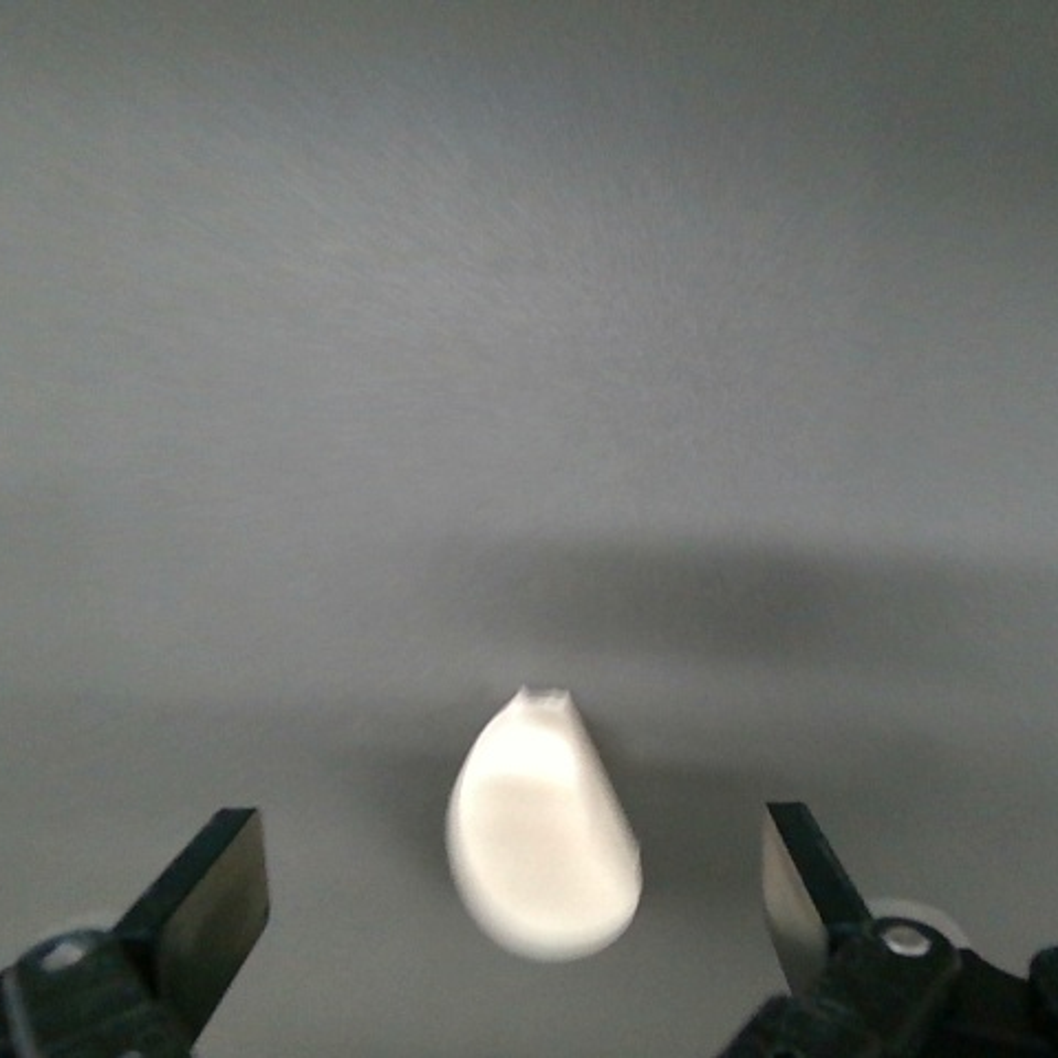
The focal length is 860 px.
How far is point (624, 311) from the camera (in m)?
0.243
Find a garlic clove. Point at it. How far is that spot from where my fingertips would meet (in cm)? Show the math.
Where the fingertips would meet: at (517, 861), depth ≈ 16.4 cm
Garlic clove: at (543, 834), depth ≈ 23.5 cm
Ahead = object depth - fingertip depth = 23.5 - 16.4 = 7.1 cm
Right of the fingertips ≈ 0.3 cm
Down from the fingertips ≈ 1.9 cm
Straight-line distance = √(ahead² + right² + down²) = √(7.1² + 0.3² + 1.9²) = 7.4 cm
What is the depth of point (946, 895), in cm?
26.4
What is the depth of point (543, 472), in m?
0.249
